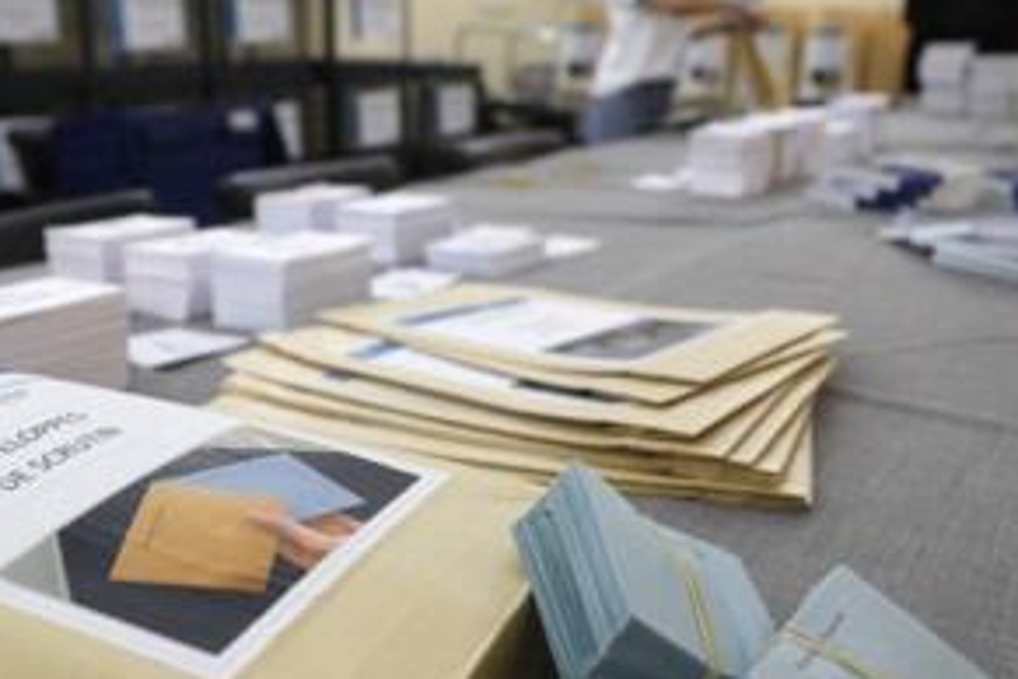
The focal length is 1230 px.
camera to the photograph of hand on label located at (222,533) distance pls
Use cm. 46.9 cm
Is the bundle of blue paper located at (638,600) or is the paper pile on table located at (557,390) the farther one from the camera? the paper pile on table
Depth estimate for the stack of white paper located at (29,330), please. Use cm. 77.3 cm
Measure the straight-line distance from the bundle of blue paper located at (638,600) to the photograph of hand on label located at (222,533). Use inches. 6.3 in
